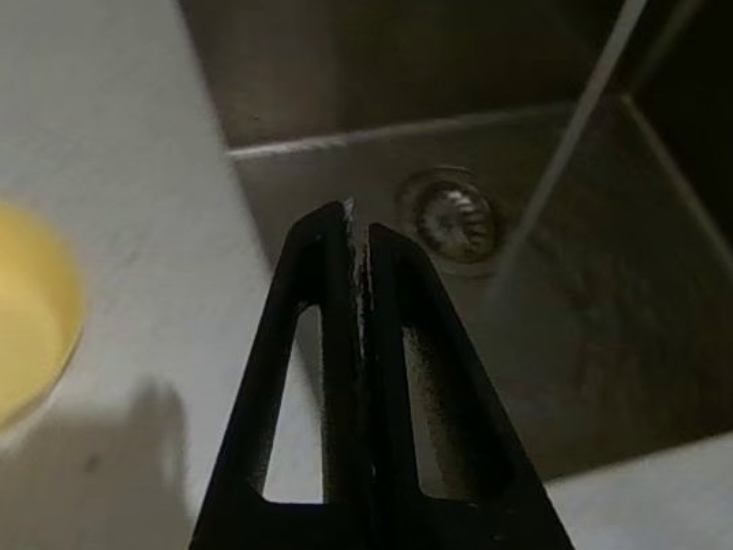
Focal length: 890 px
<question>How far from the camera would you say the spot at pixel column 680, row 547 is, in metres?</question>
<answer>0.446</answer>
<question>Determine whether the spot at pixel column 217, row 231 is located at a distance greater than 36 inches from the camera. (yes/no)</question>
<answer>no</answer>
